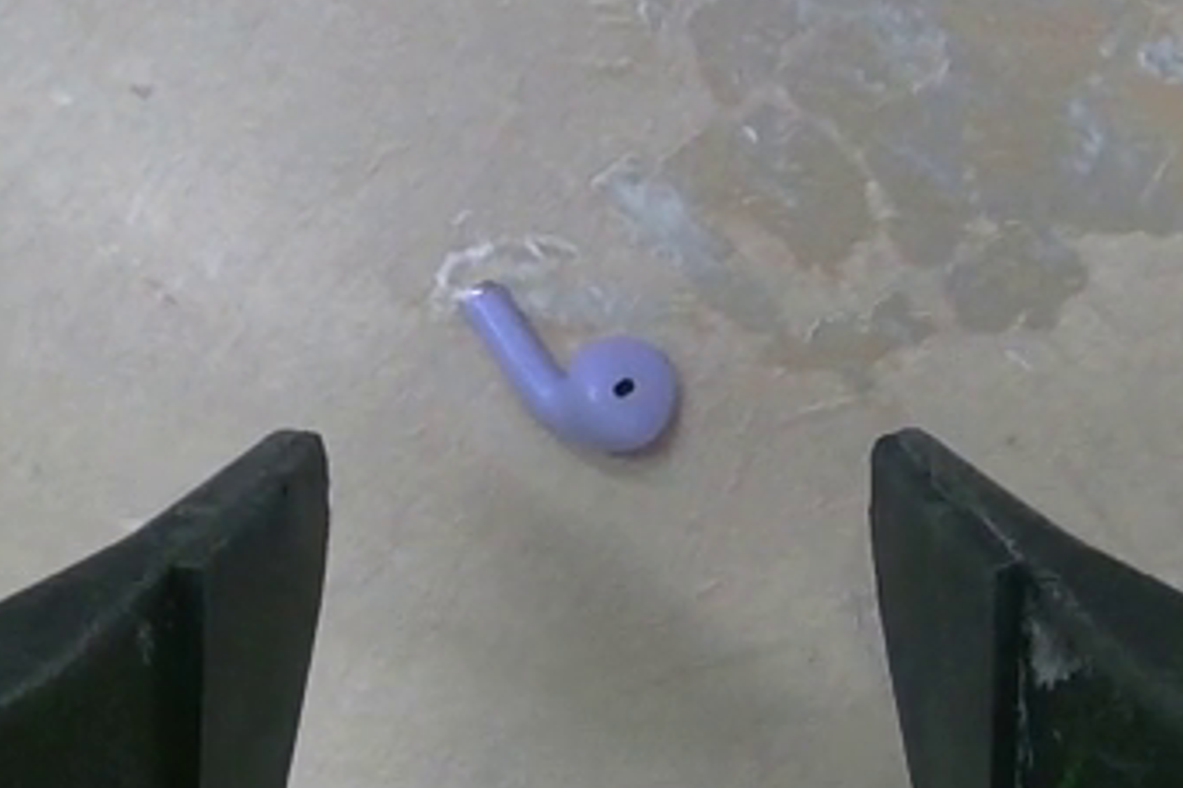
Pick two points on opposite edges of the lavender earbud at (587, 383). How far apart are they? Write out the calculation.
True size ≈ 2.8 cm
Endpoints: (488, 345), (671, 416)
Size in the image = √((671 − 488)² + (416 − 345)²) = 196 px
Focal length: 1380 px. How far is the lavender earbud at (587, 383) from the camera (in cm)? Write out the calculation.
Distance = focal length × true size / size in the image = 1380 × 2.8 / 196 = 19.7 cm
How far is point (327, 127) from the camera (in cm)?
20.0
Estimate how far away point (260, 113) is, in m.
0.201
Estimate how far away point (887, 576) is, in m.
0.140
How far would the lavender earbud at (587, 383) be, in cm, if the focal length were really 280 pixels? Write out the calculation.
Distance = focal length × true size / size in the image = 280 × 2.8 / 196 = 4.0 cm
